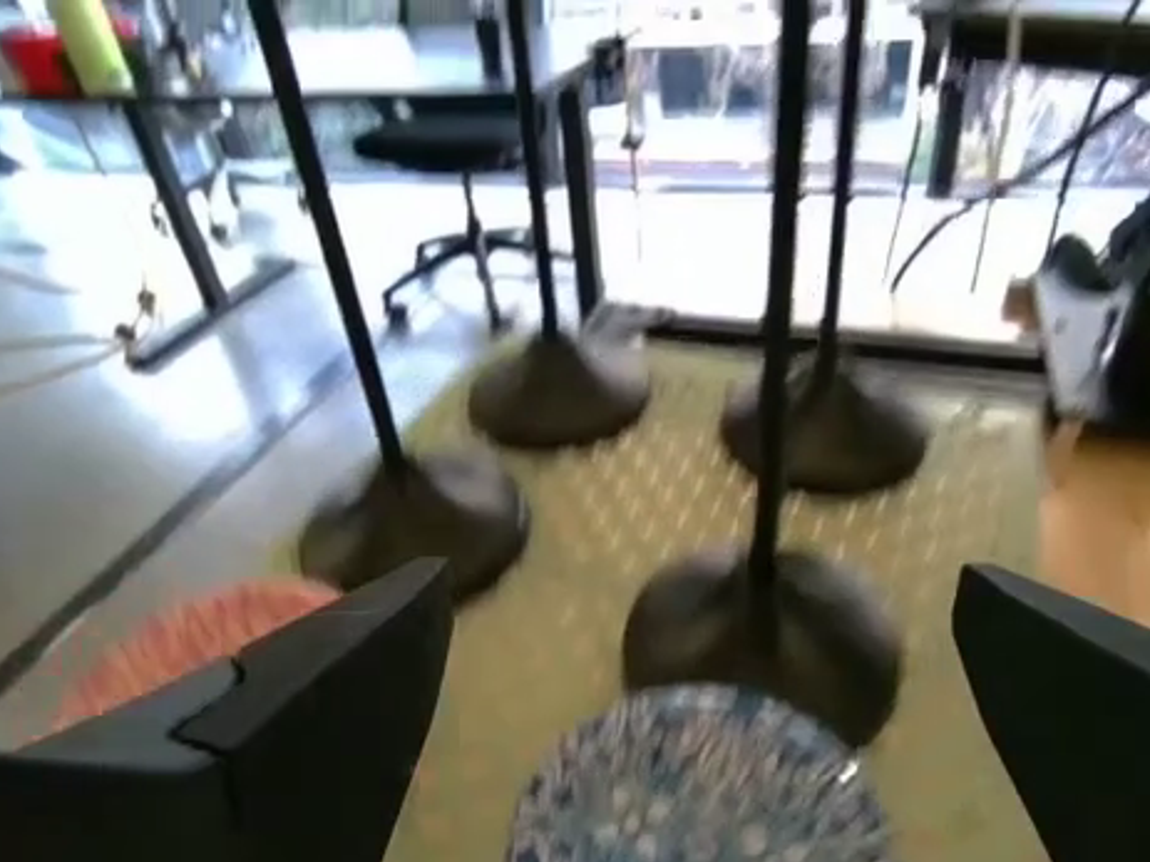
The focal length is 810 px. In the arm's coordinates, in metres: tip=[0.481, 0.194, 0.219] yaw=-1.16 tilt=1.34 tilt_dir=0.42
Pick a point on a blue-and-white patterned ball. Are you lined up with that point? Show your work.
Blue-and-white patterned ball: pixel (699, 796)
Spot straight below the gripper: (704, 783)
Offset right in the image ≈ -0.001 m
Offset up in the image ≈ -0.002 m
Image right, in the arm's axes = (cos(yaw), sin(yaw)) = (cos(-1.16), sin(-1.16)) = (0.399, -0.917)
Image up, in the arm's axes = (-sin(yaw), cos(yaw)) = (0.917, 0.399)
Move = offset right × image right + offset up × image up = -0.001 × (0.399, -0.917) + (-0.002) × (0.917, 0.399) = (-0.002, 0.000) m
Goal = tip + move = (0.481, 0.194) + (-0.002, 0.000) = (0.479, 0.194) m
Length of the move = √((-0.002)² + 0.000²) = 0.002 m
Lined up (within 0.02 m)? 0.002 < 0.02, so yes
